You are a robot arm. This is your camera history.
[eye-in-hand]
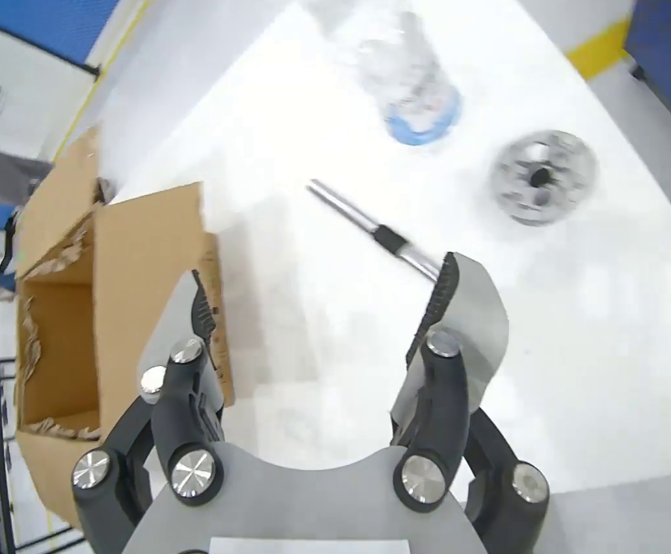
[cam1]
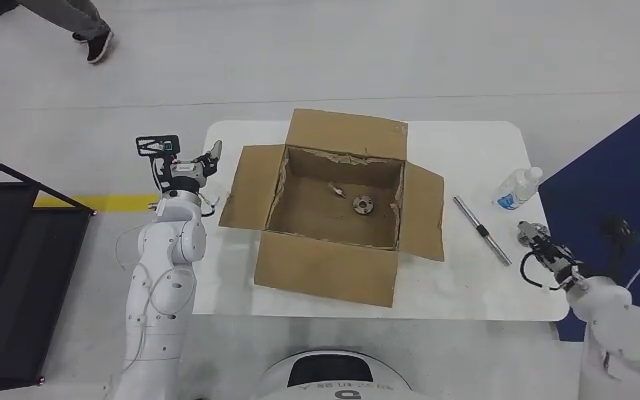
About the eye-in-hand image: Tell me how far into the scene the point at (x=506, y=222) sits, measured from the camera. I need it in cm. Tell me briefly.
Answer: Maybe 25.5cm.
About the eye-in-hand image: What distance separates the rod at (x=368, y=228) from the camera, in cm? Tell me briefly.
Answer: Maybe 31.8cm.
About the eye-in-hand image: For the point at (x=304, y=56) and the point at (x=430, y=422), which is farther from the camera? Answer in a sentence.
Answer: The point at (x=304, y=56), it's more distant.
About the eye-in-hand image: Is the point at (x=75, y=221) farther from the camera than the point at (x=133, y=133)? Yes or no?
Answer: no
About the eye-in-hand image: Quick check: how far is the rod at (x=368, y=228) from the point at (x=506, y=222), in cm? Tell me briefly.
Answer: 12.5cm
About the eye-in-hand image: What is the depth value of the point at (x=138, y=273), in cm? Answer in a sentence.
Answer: It's 28.7cm away.
